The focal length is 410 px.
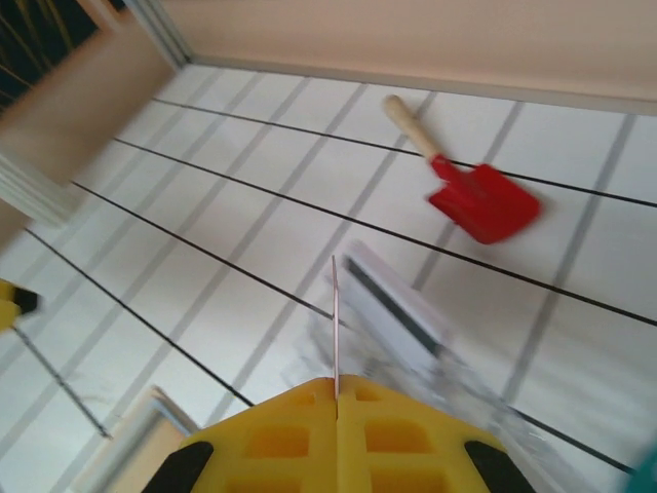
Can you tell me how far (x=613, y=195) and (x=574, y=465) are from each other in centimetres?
21.7

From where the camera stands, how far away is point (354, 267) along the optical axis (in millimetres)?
257

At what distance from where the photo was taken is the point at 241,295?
1.359 ft

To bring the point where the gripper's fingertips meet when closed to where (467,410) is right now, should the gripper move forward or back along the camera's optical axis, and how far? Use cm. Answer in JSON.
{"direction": "forward", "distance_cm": 19.4}

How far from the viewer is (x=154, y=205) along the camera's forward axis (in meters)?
0.550

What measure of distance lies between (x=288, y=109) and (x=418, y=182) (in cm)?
24.3

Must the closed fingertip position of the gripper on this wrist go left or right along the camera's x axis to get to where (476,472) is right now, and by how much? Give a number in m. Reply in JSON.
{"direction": "right", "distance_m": 0.018}

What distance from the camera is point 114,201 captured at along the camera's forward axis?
1.930 ft

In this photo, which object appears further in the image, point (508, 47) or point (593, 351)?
point (508, 47)

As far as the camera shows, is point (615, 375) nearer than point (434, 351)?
No

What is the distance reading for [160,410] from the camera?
0.364 metres

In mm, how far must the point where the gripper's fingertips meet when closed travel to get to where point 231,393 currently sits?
294

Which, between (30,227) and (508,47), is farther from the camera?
(30,227)

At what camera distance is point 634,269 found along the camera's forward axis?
0.300 m

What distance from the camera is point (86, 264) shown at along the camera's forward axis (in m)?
0.531

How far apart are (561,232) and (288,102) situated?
39.4 centimetres

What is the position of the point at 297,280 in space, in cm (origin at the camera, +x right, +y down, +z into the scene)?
(-3.0, 3.0, 40.0)

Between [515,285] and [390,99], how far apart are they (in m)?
0.235

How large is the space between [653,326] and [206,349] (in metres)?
0.364

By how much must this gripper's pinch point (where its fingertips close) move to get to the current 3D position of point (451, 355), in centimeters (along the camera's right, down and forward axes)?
(9.1, 4.5, 21.2)

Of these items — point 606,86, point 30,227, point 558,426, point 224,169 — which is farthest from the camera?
point 30,227

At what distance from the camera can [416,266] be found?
363 millimetres

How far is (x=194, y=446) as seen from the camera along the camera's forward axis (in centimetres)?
6.3

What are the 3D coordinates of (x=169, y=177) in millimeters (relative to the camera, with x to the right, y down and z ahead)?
(-225, -104, 573)

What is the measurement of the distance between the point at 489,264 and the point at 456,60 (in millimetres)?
266

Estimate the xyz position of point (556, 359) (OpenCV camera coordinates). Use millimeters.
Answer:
(162, 77, 286)

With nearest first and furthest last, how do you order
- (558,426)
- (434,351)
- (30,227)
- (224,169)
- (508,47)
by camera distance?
(434,351)
(558,426)
(508,47)
(224,169)
(30,227)
